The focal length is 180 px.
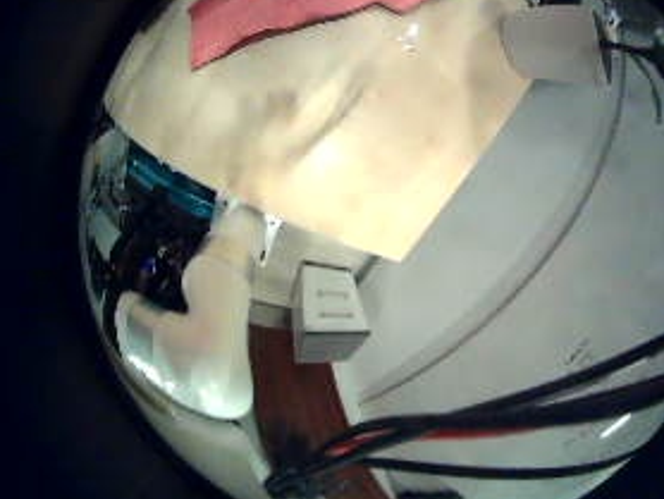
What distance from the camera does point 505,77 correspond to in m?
0.131

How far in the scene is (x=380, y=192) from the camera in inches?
11.97

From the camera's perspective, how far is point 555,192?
0.936 feet

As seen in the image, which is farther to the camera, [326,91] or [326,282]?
[326,282]

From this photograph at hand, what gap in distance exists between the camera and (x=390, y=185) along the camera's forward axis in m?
0.296

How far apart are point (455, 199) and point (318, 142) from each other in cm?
83.4

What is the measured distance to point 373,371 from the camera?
1.084 metres

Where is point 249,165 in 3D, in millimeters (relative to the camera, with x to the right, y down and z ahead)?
(-136, -120, 264)

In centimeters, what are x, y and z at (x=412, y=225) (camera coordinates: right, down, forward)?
(16.9, -4.9, 35.8)

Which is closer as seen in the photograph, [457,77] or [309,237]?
[457,77]

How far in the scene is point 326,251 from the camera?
135.1 centimetres

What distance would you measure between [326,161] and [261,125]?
112 millimetres

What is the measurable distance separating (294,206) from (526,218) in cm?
79.8

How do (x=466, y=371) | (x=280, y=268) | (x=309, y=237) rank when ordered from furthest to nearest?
(x=280, y=268) > (x=309, y=237) > (x=466, y=371)

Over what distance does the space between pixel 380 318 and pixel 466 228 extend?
78.0 cm

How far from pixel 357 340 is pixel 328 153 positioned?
3.697 feet

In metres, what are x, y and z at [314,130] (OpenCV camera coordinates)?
(-0.038, -0.169, 0.235)

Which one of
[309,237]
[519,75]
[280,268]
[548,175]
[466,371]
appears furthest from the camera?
[280,268]

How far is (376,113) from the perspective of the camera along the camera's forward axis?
0.715ft

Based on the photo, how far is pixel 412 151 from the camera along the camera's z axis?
256 millimetres

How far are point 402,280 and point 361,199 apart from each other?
83.6 cm

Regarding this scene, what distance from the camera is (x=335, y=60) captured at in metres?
0.170
